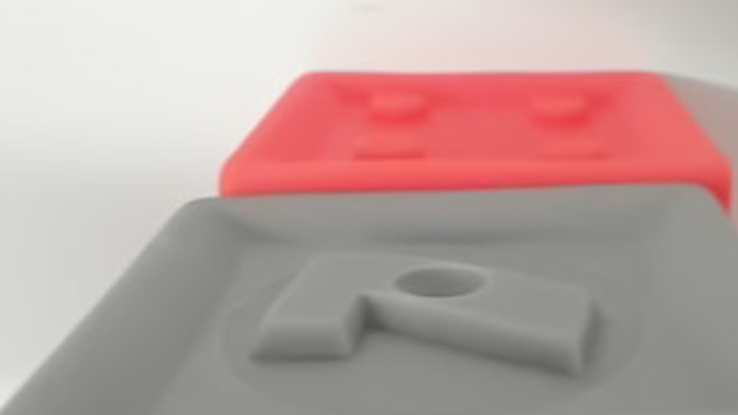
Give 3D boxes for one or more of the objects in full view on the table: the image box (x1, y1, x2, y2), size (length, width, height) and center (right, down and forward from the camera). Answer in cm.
1. red toy block: [220, 72, 731, 206], [5.2, 0.5, 5.1], [1.4, -1.1, 13.7] cm

